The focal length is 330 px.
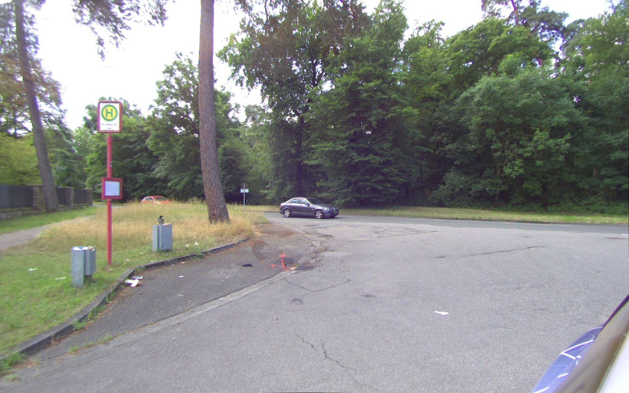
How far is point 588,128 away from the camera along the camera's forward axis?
2652 cm

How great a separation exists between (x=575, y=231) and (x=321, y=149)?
18.1 m

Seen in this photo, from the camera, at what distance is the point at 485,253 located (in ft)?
28.5

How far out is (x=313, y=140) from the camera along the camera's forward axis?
34.7 meters

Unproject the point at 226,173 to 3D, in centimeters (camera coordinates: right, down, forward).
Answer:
(-1032, -230, 3993)

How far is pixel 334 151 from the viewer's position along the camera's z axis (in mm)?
27237

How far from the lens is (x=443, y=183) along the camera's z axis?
33901 millimetres

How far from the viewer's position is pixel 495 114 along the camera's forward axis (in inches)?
1045

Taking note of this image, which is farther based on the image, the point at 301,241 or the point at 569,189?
the point at 569,189

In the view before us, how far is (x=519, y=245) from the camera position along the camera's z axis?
9.79 m

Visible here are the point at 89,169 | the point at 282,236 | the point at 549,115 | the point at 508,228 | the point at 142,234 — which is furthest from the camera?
the point at 89,169

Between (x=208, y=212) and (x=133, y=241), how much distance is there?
4.00 metres

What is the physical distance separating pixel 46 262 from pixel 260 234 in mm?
7129

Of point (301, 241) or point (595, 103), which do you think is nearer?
point (301, 241)

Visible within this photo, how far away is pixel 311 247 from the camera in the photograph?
36.0ft

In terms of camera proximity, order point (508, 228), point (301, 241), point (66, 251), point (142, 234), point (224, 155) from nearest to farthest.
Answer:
1. point (66, 251)
2. point (142, 234)
3. point (301, 241)
4. point (508, 228)
5. point (224, 155)

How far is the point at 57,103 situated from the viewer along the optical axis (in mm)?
21777

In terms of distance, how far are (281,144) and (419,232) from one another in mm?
20689

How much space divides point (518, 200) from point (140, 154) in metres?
49.3

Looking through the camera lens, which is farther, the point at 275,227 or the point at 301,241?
the point at 275,227

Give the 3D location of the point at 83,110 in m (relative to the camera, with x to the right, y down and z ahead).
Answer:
(-44.70, -15.66, 64.17)

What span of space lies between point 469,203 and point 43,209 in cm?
3366

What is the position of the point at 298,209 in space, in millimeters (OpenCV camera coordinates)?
(-792, 1130, 22588)
